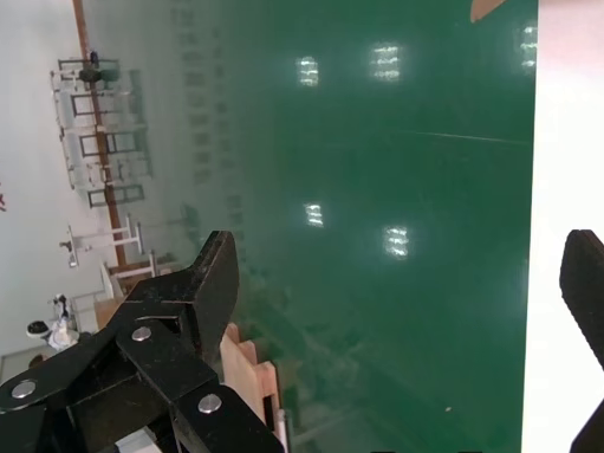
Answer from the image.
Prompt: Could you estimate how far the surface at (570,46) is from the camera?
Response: 29.0 centimetres

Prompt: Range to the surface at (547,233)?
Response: 33.3 centimetres

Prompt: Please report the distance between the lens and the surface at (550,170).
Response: 32.2 centimetres

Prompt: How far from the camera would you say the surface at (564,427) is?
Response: 35.5 centimetres

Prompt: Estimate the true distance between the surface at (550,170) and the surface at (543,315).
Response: 10.6 centimetres

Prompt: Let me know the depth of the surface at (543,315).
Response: 35.2 centimetres

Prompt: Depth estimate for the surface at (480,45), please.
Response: 35.8 centimetres

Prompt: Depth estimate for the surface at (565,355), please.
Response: 34.2 centimetres

